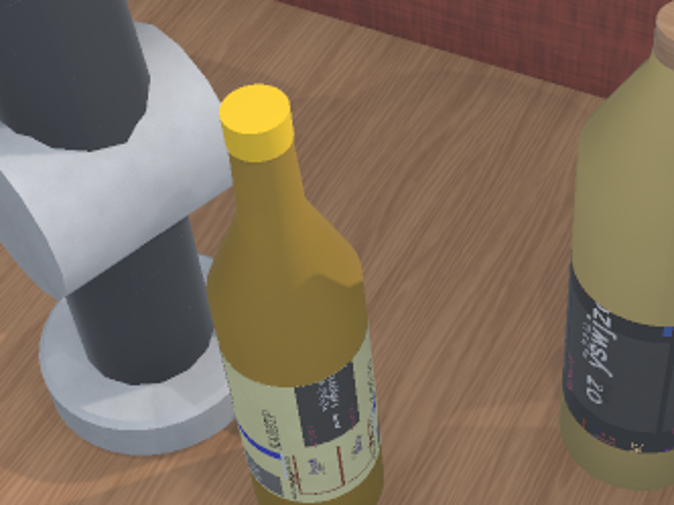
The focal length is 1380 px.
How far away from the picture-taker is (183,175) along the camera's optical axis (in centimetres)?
70.4

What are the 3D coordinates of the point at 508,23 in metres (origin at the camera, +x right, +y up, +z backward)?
(0.123, 0.165, -0.985)

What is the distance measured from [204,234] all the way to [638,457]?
336 mm

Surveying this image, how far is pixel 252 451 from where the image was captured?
0.739m

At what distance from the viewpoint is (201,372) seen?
823 mm

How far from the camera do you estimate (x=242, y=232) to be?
62.5 cm

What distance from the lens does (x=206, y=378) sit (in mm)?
820

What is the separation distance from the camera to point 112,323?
2.539 ft

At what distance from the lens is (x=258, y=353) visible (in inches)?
25.72

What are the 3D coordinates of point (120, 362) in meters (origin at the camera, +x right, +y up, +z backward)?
(-0.125, -0.063, -0.804)

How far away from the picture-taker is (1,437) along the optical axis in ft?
2.779

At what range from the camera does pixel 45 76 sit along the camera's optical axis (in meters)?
0.641

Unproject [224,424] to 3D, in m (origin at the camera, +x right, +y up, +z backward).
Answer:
(-0.067, -0.103, -0.831)
